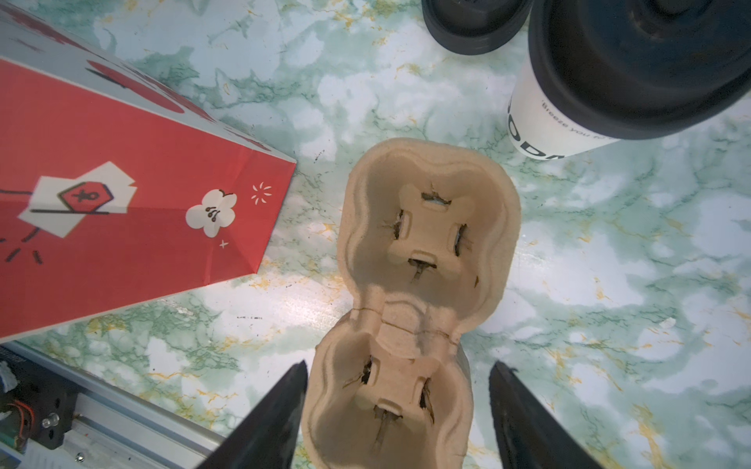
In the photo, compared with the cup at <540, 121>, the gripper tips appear lower.
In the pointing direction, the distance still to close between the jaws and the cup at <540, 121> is 10.3 centimetres.
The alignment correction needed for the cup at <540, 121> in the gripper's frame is 8.7 centimetres to the right and 7.2 centimetres up.
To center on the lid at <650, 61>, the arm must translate right.
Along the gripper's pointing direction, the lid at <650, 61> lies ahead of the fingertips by 5.0 centimetres.
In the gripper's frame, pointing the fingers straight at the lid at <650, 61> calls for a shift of 9.5 centimetres to the right and 9.7 centimetres up.
